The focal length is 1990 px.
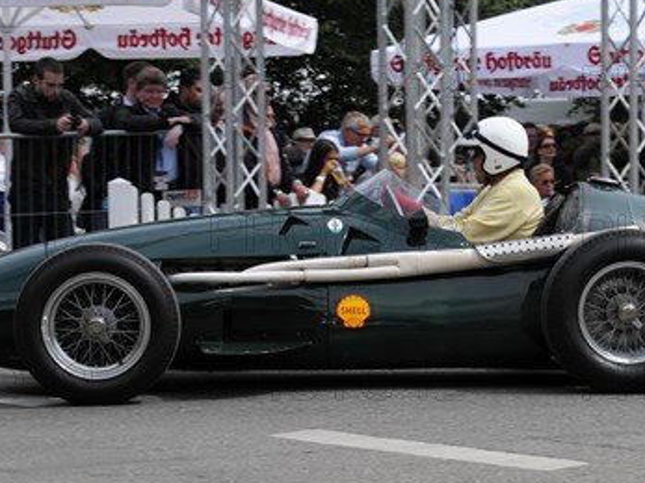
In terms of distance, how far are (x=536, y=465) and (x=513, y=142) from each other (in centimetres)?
319

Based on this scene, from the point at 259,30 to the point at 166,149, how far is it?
118cm

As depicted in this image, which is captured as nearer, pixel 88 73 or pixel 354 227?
pixel 354 227

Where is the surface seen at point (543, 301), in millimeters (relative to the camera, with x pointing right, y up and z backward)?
(1160, -317, -10399)

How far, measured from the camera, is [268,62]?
34406 mm

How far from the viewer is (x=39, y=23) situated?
750 inches

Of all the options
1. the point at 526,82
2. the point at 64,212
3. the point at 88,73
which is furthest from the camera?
the point at 88,73

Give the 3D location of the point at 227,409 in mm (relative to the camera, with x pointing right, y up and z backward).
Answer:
(-485, -861, -10187)

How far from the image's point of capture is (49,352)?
10257 millimetres

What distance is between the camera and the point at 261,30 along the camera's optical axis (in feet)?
50.0

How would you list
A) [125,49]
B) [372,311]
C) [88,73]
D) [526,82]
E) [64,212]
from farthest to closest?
[88,73], [526,82], [125,49], [64,212], [372,311]

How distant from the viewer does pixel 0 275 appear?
34.7ft

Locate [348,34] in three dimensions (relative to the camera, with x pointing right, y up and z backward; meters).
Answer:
(0.44, 3.48, -33.46)

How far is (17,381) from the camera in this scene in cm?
1176

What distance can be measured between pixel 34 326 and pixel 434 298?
2071mm

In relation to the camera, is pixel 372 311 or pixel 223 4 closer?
pixel 372 311

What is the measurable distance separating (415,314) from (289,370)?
1267 millimetres

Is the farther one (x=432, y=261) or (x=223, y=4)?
(x=223, y=4)

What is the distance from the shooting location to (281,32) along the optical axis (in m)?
18.0

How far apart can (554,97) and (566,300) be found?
15.1m

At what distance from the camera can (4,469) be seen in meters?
8.45

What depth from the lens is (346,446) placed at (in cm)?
886

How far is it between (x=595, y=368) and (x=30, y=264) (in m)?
3.04
